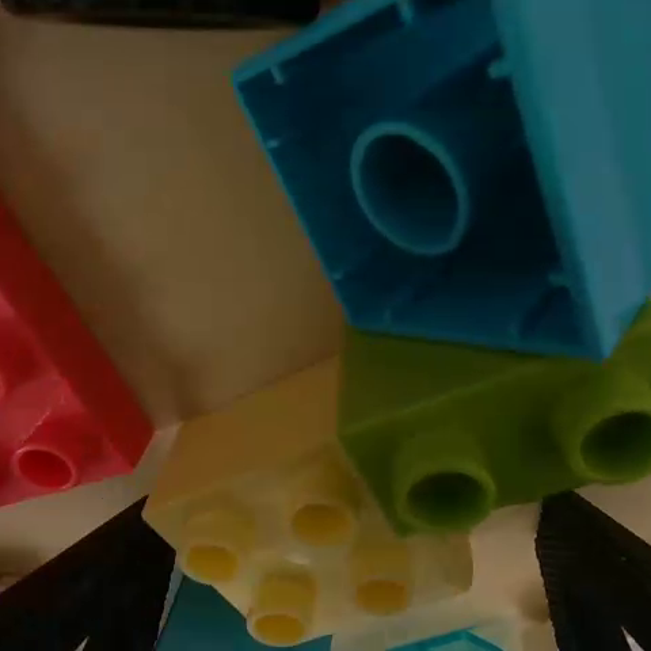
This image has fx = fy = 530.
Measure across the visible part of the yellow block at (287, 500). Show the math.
True size ≈ 3.6 cm
Edges: (220, 411), (371, 613)
Size in the image = √((371 - 220)² + (613 - 411)²) = 252 px
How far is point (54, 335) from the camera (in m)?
0.071
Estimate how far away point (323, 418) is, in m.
0.065
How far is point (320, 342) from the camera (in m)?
0.079
